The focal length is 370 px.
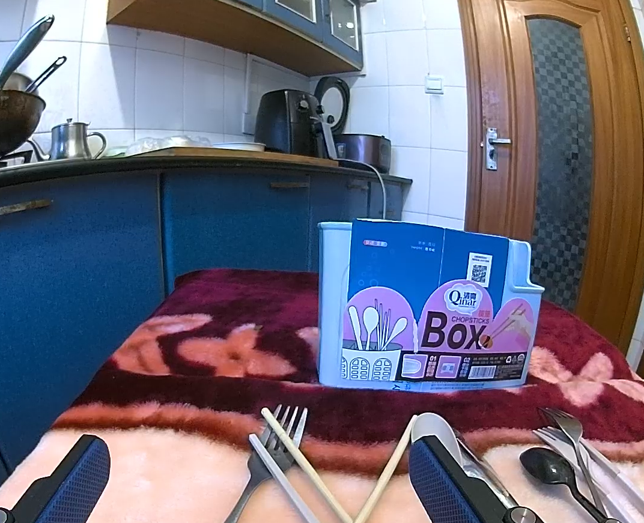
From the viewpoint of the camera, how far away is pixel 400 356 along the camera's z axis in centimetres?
25.7

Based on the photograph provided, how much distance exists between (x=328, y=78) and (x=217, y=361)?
1.50 metres

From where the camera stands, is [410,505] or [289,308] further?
[289,308]

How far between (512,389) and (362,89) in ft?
5.49

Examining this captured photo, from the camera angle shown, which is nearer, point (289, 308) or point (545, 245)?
point (289, 308)

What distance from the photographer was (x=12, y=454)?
0.37 m

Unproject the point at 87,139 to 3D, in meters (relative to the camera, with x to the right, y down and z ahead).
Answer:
(-0.596, -0.359, 0.809)

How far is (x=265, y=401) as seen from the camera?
228 millimetres

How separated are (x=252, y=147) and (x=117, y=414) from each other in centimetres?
104.9

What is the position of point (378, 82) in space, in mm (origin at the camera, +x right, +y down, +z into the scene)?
(291, -854, 1606)

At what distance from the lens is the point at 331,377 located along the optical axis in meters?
0.27

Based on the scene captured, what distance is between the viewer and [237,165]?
0.73 meters

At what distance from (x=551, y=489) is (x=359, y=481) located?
11.7 cm

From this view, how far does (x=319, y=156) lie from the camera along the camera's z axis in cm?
128.5

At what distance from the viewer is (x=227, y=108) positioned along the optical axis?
1342 mm

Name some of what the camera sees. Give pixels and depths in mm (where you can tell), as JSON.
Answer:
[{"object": "white spoon", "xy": [437, 430]}, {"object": "blanket-covered table", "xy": [211, 337], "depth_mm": 324}]

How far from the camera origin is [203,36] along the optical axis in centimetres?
114.1

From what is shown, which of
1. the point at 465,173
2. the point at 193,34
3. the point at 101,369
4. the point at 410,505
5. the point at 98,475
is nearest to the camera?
the point at 98,475
